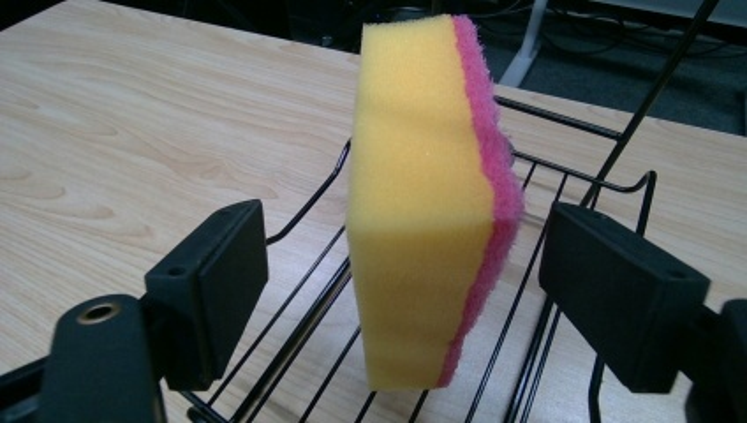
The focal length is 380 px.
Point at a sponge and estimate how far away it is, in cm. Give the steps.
Position in the image: (434, 191)
Endpoints: (349, 202), (522, 202)
Size in the image = 522 - 349 = 173 px
True size: about 2.9 cm
Depth = focal length * true size / size in the image = 380 * 2.9 / 173 = 6.4 cm
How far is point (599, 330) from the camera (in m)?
0.08
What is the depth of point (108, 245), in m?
0.24
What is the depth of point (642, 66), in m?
1.42
